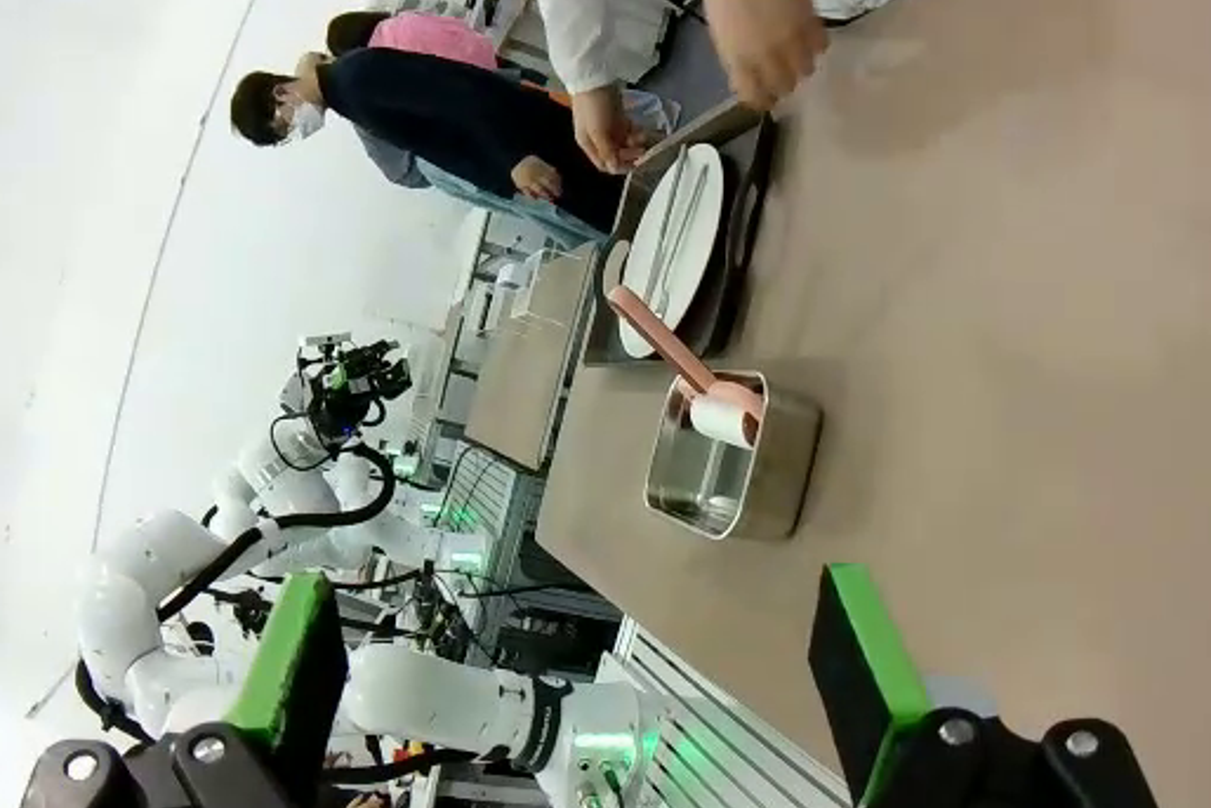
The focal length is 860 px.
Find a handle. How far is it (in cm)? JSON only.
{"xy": [625, 302], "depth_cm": 64.7}
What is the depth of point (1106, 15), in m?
0.418
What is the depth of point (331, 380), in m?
1.172
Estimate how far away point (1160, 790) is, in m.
0.275
